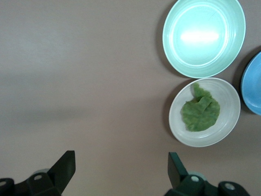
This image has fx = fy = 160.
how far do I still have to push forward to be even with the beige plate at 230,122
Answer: 0.281 meters
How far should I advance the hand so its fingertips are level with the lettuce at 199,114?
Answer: 0.271 meters
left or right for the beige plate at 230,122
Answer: right
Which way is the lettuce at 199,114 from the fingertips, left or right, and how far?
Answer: right by 0.196 meters
